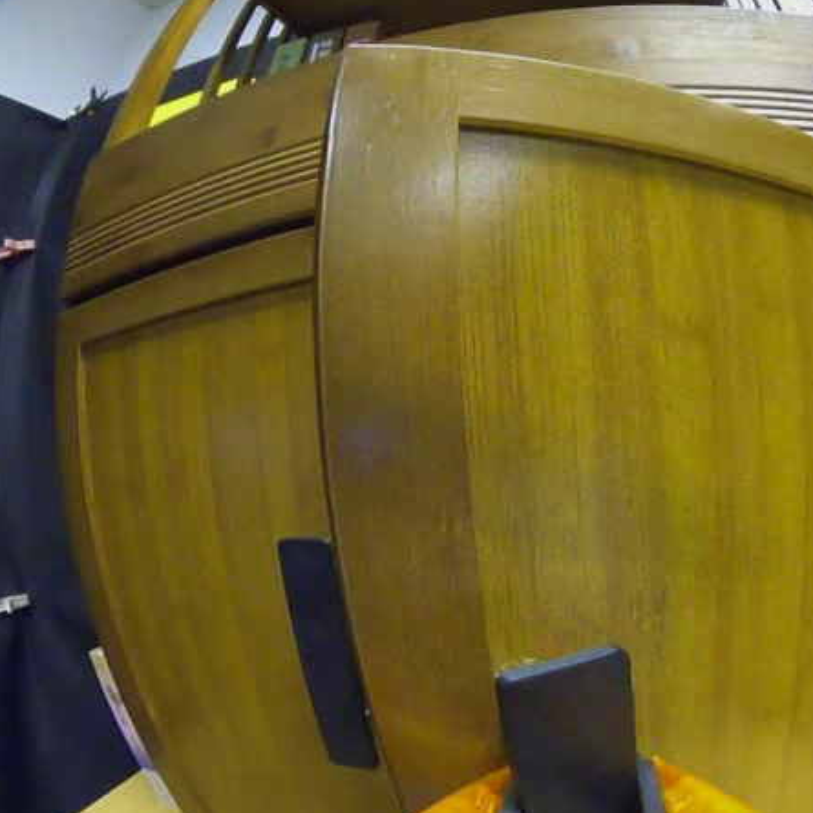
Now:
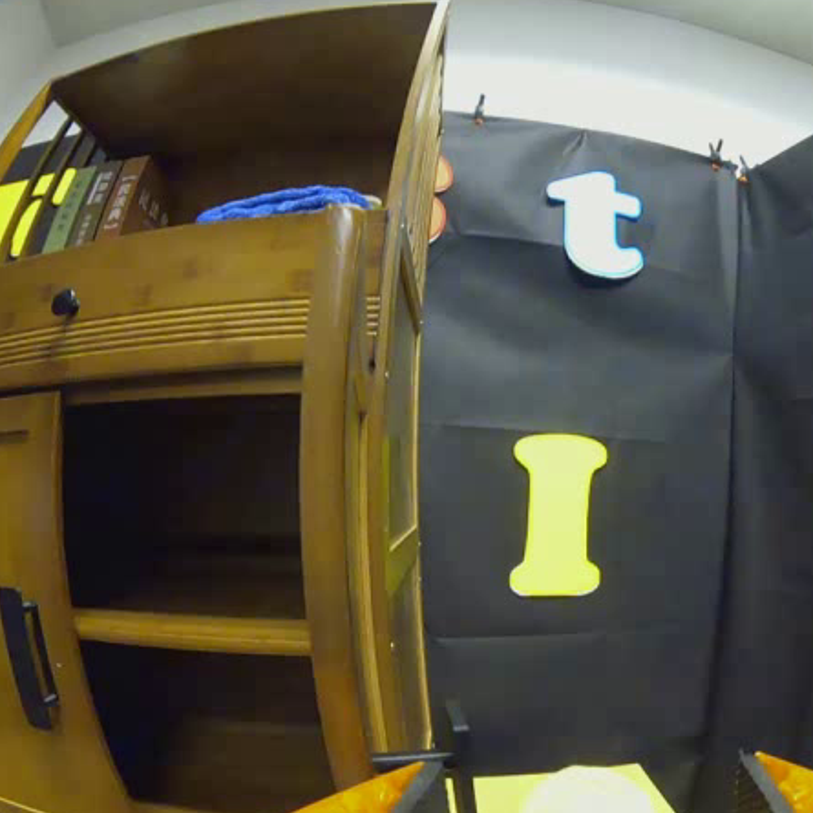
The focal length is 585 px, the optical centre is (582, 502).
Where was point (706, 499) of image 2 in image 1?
out of view
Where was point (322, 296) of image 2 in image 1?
moved
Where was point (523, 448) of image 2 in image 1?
out of view
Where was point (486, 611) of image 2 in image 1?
out of view
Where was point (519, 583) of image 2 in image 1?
out of view
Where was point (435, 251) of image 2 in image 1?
hidden
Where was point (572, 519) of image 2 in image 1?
out of view
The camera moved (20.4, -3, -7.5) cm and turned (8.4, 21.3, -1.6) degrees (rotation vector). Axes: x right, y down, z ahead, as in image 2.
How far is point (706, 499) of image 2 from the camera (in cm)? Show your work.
Match in image 1: out of view, so can't triangulate
Depth by eye ≈ 110.9 cm
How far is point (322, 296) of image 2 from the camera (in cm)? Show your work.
Match in image 1: it moved, so can't triangulate
Depth by eye ≈ 13.6 cm
